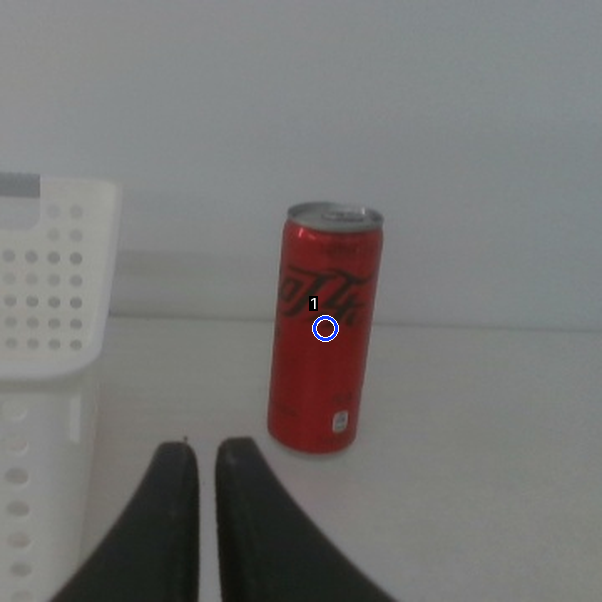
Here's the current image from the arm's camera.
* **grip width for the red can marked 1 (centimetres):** 5.4
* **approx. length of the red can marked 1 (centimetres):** 14.9
